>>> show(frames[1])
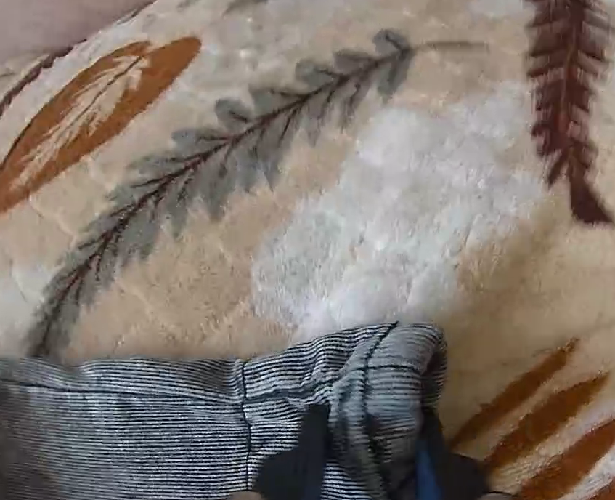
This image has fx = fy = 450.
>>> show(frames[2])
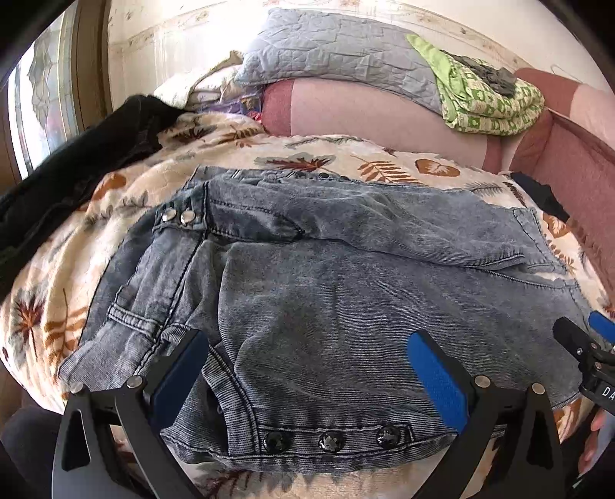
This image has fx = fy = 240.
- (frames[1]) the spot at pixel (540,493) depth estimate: 4.1in
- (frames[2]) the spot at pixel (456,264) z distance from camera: 8.4in
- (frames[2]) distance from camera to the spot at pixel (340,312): 6.7in
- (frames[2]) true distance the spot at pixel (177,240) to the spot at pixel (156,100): 24.7in
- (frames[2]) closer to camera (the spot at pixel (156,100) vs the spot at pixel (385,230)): the spot at pixel (385,230)
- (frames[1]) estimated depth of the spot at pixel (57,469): 5.2in
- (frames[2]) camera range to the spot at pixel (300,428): 4.2in
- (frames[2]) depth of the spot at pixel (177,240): 7.7in
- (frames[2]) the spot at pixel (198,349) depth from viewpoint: 3.7in
